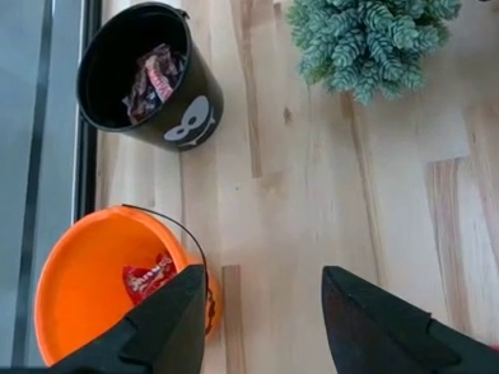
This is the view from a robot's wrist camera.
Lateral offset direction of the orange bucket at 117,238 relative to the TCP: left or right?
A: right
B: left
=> B
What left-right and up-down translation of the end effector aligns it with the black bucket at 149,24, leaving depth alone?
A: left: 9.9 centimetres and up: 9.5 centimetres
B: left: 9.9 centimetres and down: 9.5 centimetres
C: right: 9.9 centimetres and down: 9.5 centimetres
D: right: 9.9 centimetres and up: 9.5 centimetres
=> A
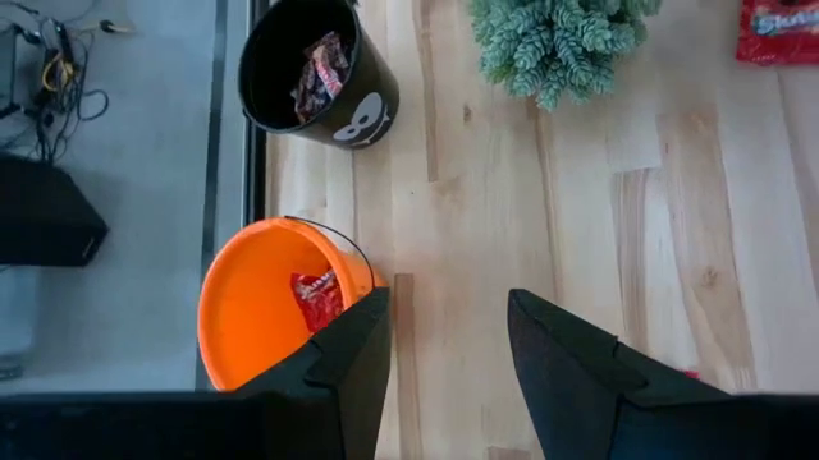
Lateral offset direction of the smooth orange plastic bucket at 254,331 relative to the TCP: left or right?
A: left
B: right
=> A
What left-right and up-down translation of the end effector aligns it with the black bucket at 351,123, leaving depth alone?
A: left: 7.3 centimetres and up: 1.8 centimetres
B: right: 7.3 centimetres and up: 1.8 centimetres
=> A
